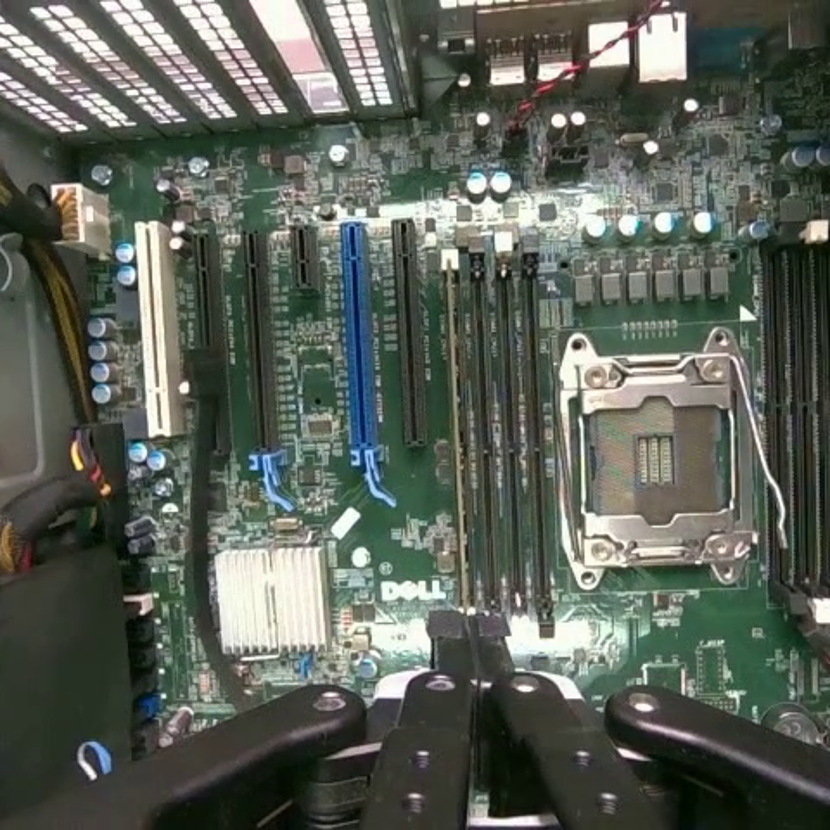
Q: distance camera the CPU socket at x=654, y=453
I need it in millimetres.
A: 273 millimetres
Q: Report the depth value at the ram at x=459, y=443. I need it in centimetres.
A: 27.7 centimetres
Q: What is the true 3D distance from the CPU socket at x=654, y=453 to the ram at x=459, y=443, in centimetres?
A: 7.9 centimetres
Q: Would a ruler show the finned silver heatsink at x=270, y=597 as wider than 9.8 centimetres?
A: No
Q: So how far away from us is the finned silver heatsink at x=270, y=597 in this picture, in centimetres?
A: 28.2 centimetres
